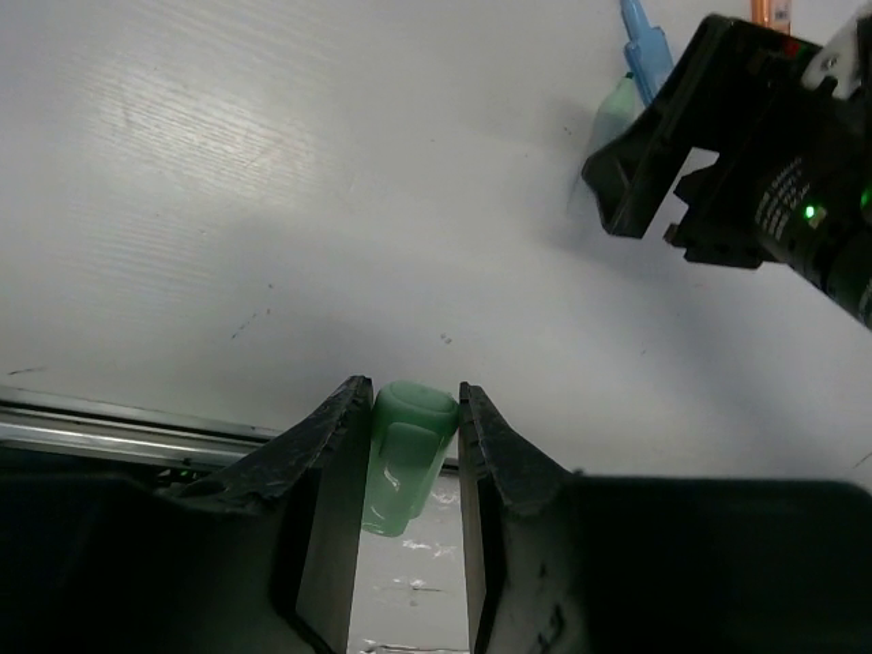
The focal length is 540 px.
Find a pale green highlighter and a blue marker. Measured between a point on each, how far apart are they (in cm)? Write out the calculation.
Pale green highlighter: pixel (413, 414), depth ≈ 13.2 cm
Blue marker: pixel (649, 60), depth ≈ 34.9 cm
Offset in the image plane ≈ 24.7 cm
Depth offset = 34.9 - 13.2 = 21.7 cm
Straight-line distance = √(offset in the image plane² + depth offset²) = √(24.7² + 21.7²) = 32.9 cm
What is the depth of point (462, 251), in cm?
35.2
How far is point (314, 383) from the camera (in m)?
0.342
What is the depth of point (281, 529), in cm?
6.1
